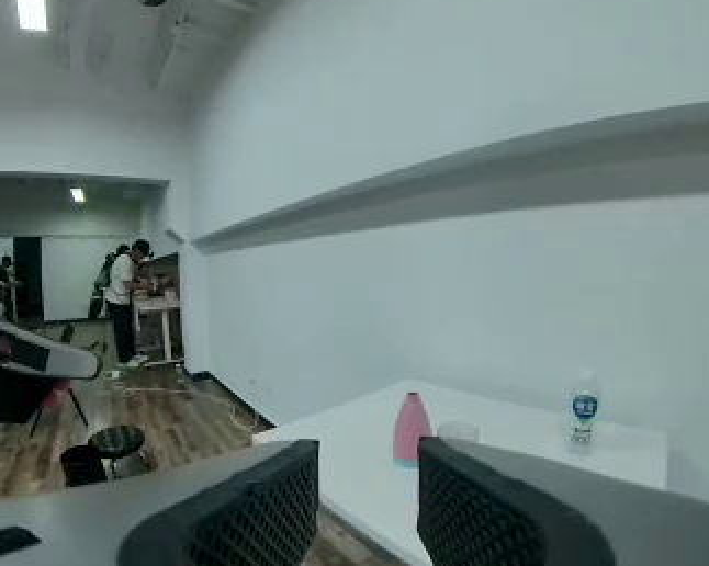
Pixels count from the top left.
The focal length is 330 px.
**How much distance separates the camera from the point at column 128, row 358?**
approximately 374.0 centimeters

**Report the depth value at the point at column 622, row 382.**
approximately 68.5 centimeters

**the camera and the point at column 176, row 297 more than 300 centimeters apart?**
yep

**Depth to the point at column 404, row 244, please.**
approximately 125.1 centimeters

